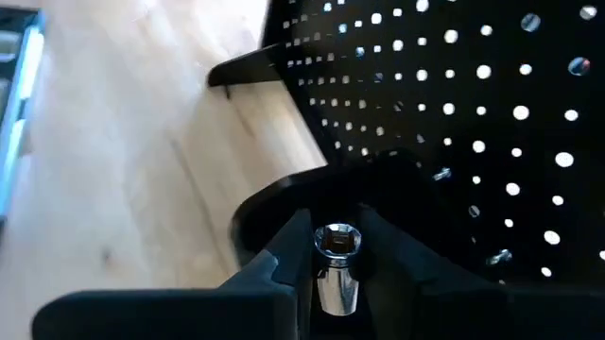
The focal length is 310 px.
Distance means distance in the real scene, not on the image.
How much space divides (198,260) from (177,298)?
0.193 meters

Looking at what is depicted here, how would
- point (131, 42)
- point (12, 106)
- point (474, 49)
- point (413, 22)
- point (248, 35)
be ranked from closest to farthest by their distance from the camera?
point (474, 49) < point (413, 22) < point (12, 106) < point (131, 42) < point (248, 35)

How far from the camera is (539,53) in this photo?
0.121m

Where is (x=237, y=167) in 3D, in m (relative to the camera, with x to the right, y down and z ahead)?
(-0.060, -0.003, 0.260)

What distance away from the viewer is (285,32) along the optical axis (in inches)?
11.53

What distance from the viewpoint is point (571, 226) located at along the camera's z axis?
127 mm

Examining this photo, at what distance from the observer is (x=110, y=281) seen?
0.187m

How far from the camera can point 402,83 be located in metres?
0.186

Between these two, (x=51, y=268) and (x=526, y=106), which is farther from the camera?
(x=51, y=268)

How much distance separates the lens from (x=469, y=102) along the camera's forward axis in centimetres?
15.2

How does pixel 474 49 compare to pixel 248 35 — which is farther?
pixel 248 35

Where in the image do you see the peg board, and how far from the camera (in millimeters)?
[454,112], 160 millimeters

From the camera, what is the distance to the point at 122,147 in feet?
0.773

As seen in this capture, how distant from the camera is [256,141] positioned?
0.282 meters

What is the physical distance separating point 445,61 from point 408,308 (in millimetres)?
137

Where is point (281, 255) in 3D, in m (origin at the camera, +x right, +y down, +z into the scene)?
(-0.006, 0.020, 0.071)

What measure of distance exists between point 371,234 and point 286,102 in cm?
25.6

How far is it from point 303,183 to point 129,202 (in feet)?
0.480

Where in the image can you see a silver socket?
(333, 269)
